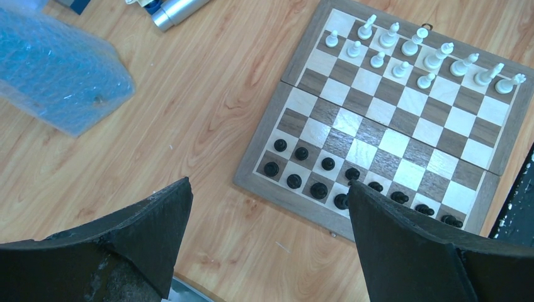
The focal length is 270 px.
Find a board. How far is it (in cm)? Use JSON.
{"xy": [425, 139], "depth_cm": 32.9}
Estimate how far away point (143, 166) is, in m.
0.37
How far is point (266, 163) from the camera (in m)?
0.34
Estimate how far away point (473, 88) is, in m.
0.34
